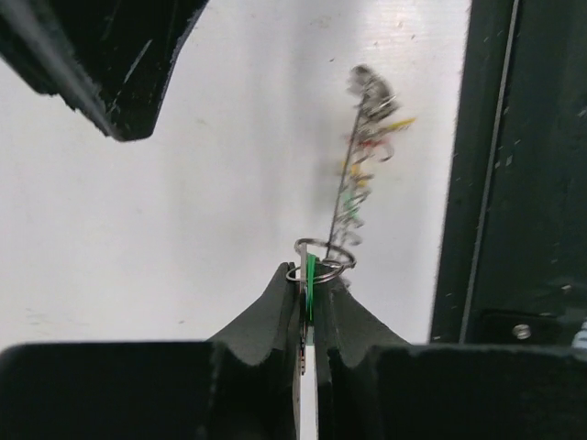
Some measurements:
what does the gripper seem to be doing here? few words handling small wire rings
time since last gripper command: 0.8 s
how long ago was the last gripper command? 0.8 s
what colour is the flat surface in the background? white
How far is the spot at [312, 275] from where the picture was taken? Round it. About 12 cm.
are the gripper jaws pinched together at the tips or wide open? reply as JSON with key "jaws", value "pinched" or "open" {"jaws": "pinched"}
